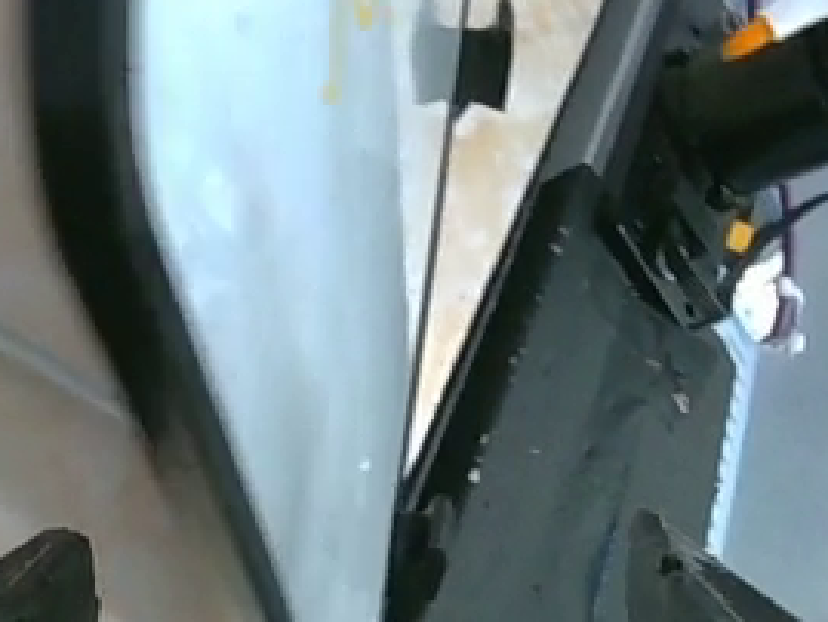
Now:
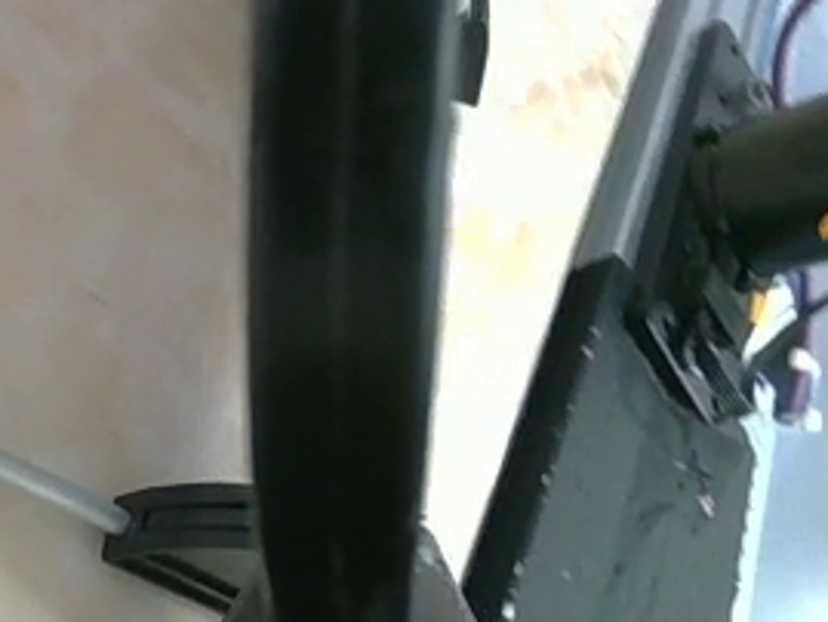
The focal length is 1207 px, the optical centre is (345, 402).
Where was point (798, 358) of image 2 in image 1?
[782, 286]
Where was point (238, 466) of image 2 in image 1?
hidden
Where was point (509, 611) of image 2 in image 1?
[475, 476]
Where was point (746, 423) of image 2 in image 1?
[722, 330]
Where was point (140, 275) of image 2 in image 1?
hidden
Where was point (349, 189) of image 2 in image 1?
moved
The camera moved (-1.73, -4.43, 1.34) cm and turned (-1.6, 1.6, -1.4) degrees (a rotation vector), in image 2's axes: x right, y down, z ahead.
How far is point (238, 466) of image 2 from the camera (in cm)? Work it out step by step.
In image 1: hidden, so can't triangulate
Depth by eye ≈ 25.4 cm
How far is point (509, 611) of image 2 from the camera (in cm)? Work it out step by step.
In image 1: (475, 476)
Lens distortion: small
With the camera's turn undone = (475, 476) rotated by (1.6, -1.6, 1.4) degrees = (439, 445)
Shift in y = 445 − 611 = -166 px
Pixels from centre = 445 − 402 = 43 px
Depth = (focal length × move down − pixels from centre × move ahead) ÷ shift = (1207 × (-4.43) − 43 × 1.34) ÷ (-166) = (-5347.01 − 57.62) ÷ (-166) = -5404.63 ÷ (-166) = 32.6 cm
